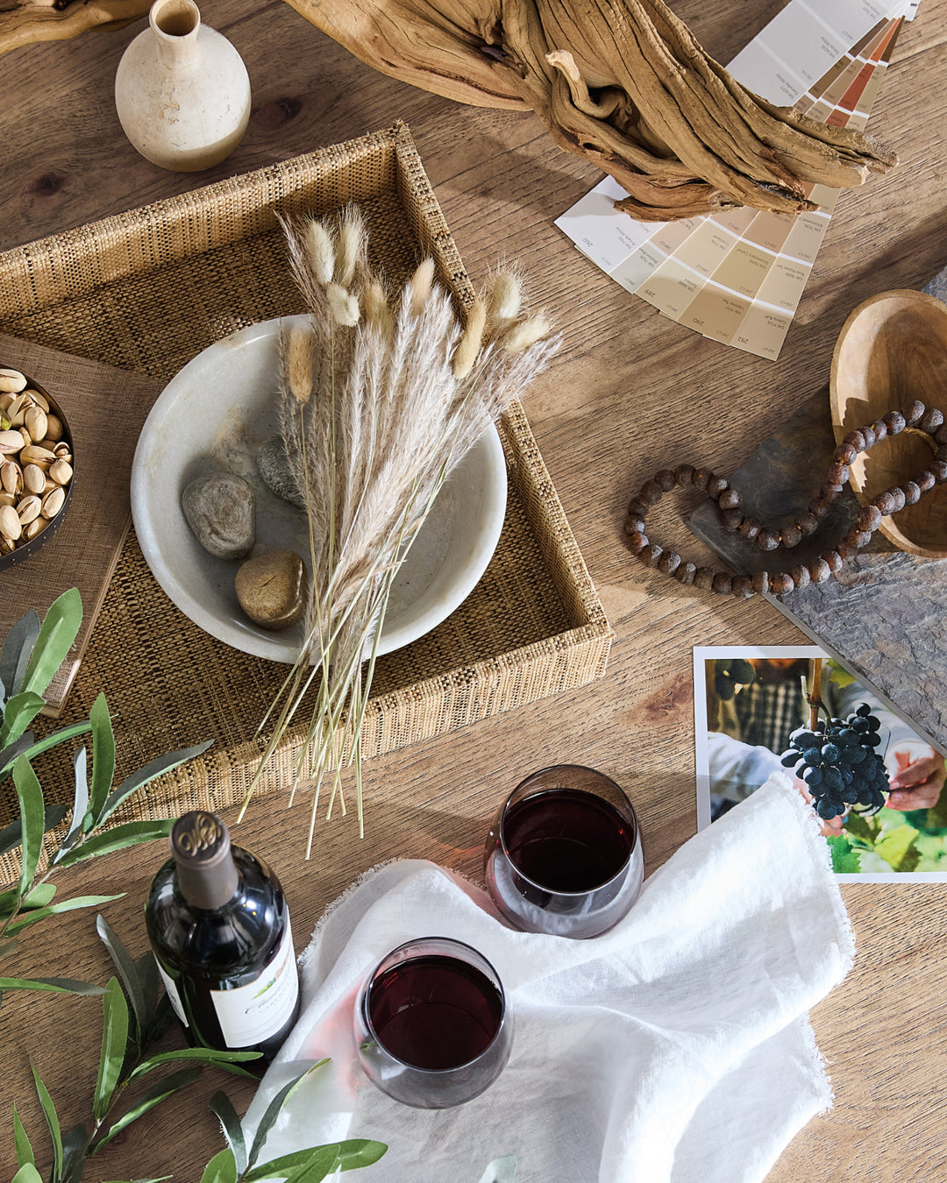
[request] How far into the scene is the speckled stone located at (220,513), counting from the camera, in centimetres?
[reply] I'd estimate 102.6 centimetres.
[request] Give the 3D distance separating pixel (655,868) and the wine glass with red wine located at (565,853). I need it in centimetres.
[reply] Looks like 7.8 centimetres.
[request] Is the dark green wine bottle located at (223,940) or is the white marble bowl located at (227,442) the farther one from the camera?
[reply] The white marble bowl, by depth.
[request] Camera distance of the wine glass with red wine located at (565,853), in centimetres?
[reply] It's 103.6 centimetres away.
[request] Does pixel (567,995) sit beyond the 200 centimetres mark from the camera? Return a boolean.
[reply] False
